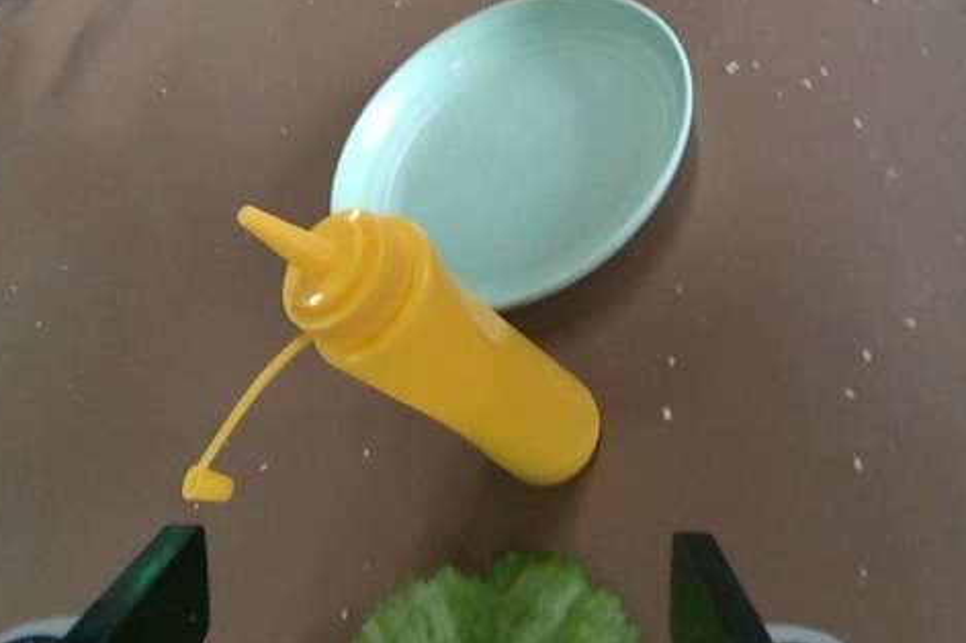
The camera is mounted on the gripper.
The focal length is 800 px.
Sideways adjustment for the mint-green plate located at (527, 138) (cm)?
2.8 cm right.
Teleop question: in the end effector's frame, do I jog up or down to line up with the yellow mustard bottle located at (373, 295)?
Up.
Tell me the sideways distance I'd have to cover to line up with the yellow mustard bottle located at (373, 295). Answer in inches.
0.9 in left.
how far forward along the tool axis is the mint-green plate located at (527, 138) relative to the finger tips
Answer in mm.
About 268 mm.
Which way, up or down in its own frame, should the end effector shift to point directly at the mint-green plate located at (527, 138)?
Up.
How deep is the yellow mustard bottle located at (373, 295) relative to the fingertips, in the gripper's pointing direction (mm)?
About 53 mm.
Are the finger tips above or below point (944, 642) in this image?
Above.
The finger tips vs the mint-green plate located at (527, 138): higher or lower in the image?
Lower.
